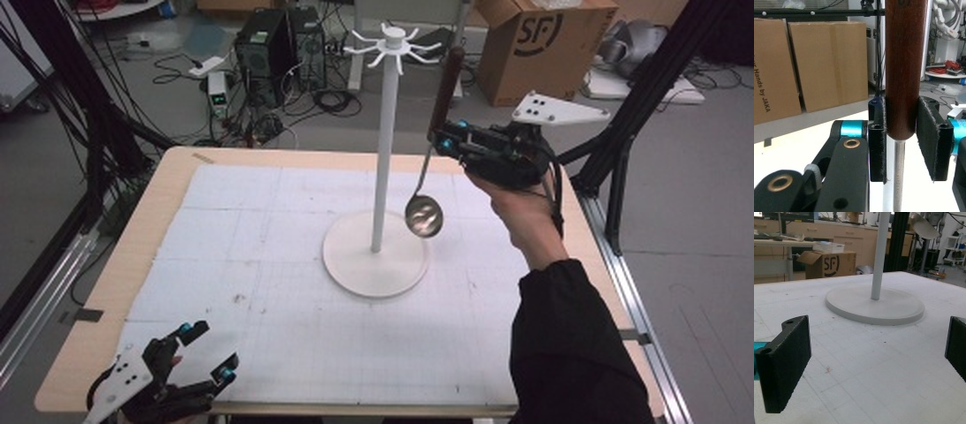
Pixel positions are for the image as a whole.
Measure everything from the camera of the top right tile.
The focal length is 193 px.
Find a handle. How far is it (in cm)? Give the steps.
Position in the image: (905, 66)
Edge pixels: (886, 70), (920, 70)
Size in pixels = 920 - 886 = 34 px
True size ≈ 1.6 cm
Distance from the camera = focal length × true size / size in pixels = 193 × 1.6 / 34 = 9.1 cm
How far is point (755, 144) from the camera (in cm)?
62.7
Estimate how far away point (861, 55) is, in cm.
216.0
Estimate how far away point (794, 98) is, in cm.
198.9
